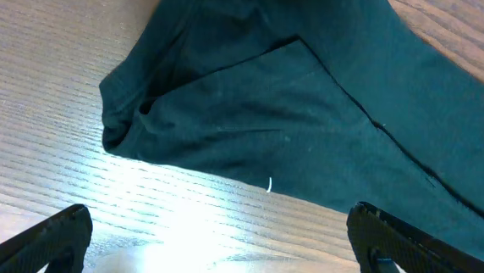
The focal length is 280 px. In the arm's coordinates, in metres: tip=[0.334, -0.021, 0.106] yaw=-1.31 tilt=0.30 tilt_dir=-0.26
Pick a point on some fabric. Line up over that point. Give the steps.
Fabric: pixel (277, 82)
Going straight down, the gripper lands at: (196, 135)
Offset right in the image ~ 0.061 m
Offset up in the image ~ 0.039 m
Image right, in the arm's axes = (cos(yaw), sin(yaw)) = (cos(-1.31), sin(-1.31)) = (0.258, -0.966)
Image up, in the arm's axes = (-sin(yaw), cos(yaw)) = (0.966, 0.258)
Move = offset right * image right + offset up * image up = 0.061 * (0.258, -0.966) + 0.039 * (0.966, 0.258) = (0.053, -0.049) m
New position = tip + move = (0.334, -0.021) + (0.053, -0.049) = (0.387, -0.070) m
Length of the move = sqrt(0.053**2 + (-0.049)**2) = 0.072 m
Lined up before moving (within 0.02 m)? 0.072 >= 0.02, so no
